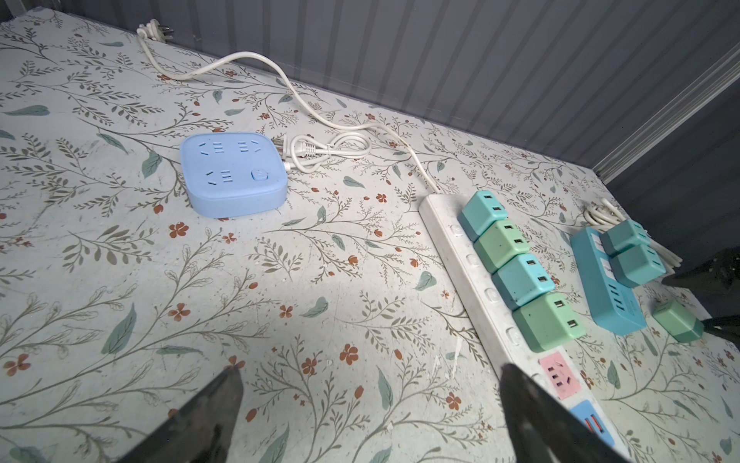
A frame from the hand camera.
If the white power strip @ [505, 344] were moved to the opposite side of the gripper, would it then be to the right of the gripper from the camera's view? No
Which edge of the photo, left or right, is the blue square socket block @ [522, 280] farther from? Left
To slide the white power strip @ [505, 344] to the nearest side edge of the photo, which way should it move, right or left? Right
